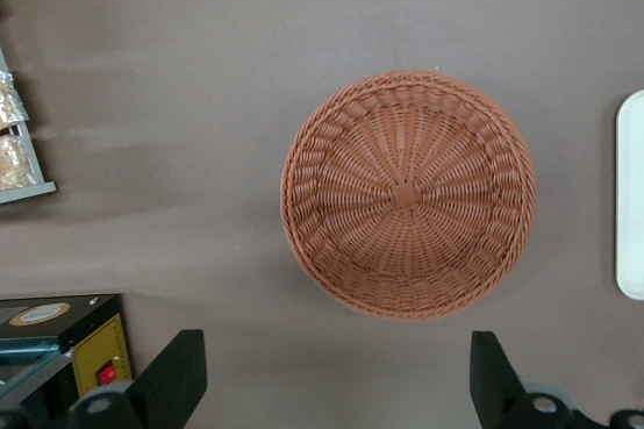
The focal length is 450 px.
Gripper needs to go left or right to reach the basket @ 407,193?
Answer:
Right
